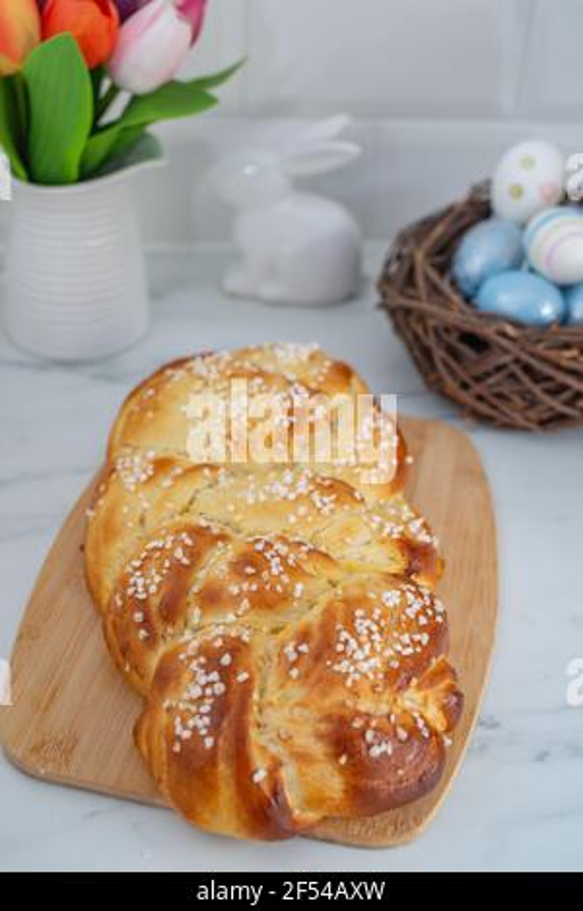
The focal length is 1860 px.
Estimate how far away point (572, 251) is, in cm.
114.5
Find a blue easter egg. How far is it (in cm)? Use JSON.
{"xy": [521, 298], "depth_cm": 114.2}
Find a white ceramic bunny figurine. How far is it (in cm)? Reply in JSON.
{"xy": [292, 222], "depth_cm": 128.7}
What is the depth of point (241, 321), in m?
1.309
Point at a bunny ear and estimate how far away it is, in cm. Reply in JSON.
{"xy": [319, 158], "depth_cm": 127.3}
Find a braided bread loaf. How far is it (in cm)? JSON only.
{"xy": [269, 610], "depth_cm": 96.4}
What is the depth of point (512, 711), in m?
1.016
